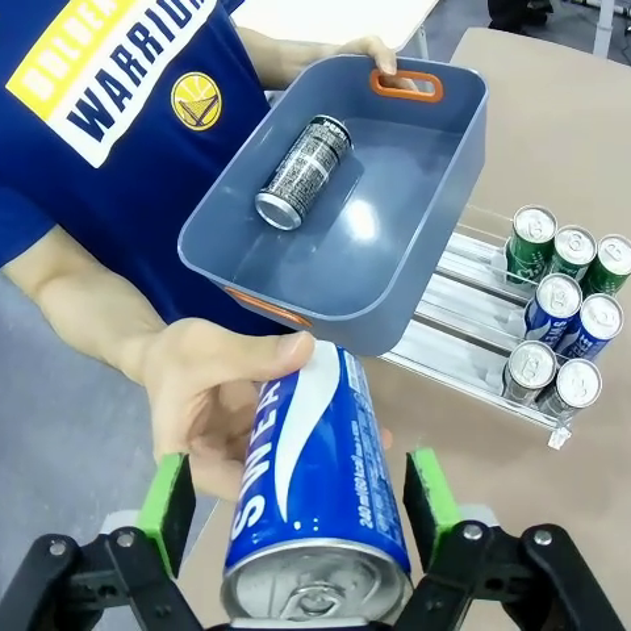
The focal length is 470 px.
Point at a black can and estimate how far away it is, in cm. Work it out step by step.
Location: (303, 174)
Edge pixels: (284, 158), (323, 186)
Size in pixels = sqrt((323 - 284)^2 + (186 - 158)^2) = 48 px
Physical size ≈ 4.6 cm
Distance = focal length * physical size / size in pixels = 470 * 4.6 / 48 = 45.0 cm
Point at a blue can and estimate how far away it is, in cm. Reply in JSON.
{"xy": [554, 305], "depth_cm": 44.7}
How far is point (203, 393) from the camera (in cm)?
24.1
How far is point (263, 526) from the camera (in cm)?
11.7
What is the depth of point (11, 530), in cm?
169.8
